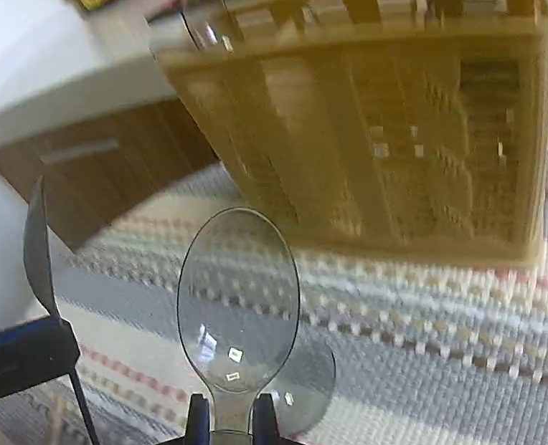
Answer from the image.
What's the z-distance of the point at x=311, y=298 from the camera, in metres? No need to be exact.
Close to 0.26 m.
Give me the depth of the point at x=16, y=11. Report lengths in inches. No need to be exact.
Estimated at 24 in.
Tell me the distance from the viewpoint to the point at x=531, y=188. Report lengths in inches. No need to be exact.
Estimated at 7 in.
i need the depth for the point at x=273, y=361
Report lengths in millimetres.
The camera is 119 mm from the point at x=273, y=361.
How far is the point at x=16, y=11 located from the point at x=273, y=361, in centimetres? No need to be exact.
78 cm
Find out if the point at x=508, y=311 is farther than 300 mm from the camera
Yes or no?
No.
